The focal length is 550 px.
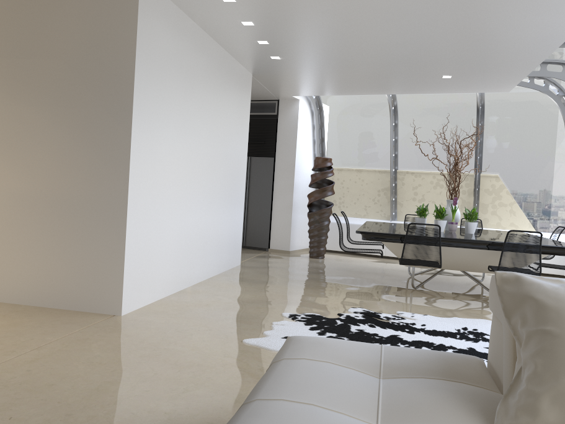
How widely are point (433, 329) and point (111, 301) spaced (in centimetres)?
283

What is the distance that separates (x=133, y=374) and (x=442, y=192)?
8.27 meters

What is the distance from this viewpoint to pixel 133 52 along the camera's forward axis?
4.64 m

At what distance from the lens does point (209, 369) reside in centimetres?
346

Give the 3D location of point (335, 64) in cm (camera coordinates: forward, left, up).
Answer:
(740, -71, 198)

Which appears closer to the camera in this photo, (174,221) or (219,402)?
(219,402)

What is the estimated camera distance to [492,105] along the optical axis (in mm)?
9639

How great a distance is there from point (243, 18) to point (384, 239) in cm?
287

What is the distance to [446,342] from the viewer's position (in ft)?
14.6

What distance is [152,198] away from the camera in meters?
5.17

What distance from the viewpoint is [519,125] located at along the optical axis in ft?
31.5

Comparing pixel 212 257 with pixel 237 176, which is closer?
pixel 212 257

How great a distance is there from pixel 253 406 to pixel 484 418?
2.37 feet

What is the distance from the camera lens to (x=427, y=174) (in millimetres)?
10446

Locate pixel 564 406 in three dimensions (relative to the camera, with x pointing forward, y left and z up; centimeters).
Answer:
(152, -78, -54)

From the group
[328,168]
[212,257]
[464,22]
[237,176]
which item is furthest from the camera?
[328,168]

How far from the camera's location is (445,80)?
311 inches

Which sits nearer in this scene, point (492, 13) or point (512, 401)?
point (512, 401)

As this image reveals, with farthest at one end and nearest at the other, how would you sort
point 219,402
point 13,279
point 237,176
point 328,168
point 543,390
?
1. point 328,168
2. point 237,176
3. point 13,279
4. point 219,402
5. point 543,390

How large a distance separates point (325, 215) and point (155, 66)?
5318mm

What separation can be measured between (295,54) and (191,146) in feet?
6.39

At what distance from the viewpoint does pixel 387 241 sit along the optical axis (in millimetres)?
6314

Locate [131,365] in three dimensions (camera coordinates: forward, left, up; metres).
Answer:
(3.45, 0.95, -0.96)
